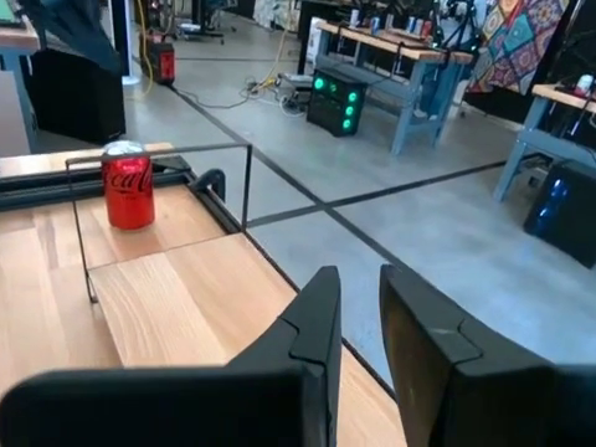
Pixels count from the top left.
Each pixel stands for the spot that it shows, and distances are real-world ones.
The vector from the point at <303, 49> to the point at <212, 73> has a length of 117 centimeters.
When the point at <226, 347> and the point at <303, 49> are compared by distance to the camera, the closer is the point at <226, 347>.
The picture puts the point at <405, 163> at a depth of 347 centimeters.
The distance from the camera to the point at <212, 73> is 508 centimeters.
From the look of it, the point at <313, 237> is 228 centimeters from the camera.
